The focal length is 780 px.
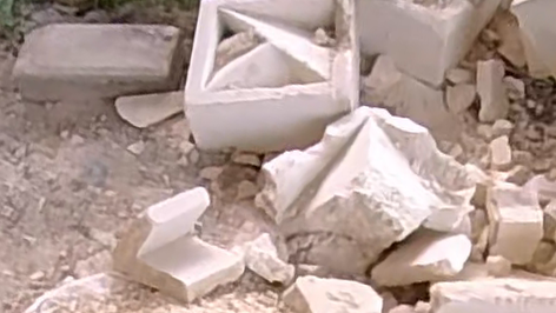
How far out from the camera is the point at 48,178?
97.7cm

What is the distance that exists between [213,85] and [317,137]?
14.2 centimetres

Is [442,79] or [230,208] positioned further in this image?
[442,79]

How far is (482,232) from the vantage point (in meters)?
0.865

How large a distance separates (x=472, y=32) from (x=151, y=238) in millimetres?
548

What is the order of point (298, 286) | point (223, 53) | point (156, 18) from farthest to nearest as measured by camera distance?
point (156, 18) → point (223, 53) → point (298, 286)

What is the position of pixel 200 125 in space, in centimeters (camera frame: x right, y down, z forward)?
(-9.2, -3.7, 93.7)

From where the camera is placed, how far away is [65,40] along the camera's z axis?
108.1 cm

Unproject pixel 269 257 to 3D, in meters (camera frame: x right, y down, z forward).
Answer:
(-0.009, 0.107, 0.837)

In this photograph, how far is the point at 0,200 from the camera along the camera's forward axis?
0.958 meters

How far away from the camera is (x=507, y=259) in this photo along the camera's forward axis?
0.842 m

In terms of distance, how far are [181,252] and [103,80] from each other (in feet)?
1.037

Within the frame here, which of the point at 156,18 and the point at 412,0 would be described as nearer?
the point at 412,0

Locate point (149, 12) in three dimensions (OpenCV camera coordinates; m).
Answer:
(-0.199, -0.223, 1.212)

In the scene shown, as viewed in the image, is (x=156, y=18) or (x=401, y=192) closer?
(x=401, y=192)

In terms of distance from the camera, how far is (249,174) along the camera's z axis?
37.74 inches

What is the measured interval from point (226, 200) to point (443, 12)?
36.7 centimetres

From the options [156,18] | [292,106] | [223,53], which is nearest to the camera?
[292,106]

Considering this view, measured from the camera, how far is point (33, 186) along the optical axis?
3.180 feet

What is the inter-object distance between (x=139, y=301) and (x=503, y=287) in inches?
14.19

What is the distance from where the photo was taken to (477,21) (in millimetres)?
1073

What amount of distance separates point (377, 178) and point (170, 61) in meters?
0.366

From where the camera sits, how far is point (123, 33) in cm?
108.0
